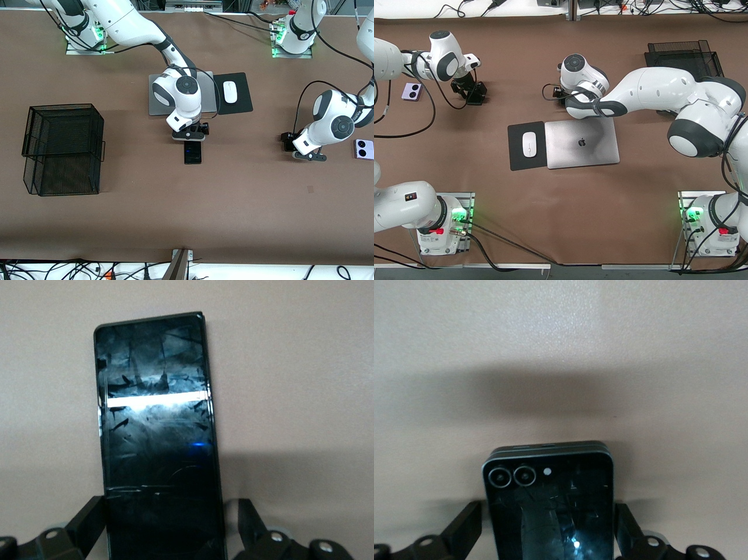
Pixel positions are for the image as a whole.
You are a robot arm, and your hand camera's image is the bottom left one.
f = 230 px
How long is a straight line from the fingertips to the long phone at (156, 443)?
5.5 centimeters, roughly.
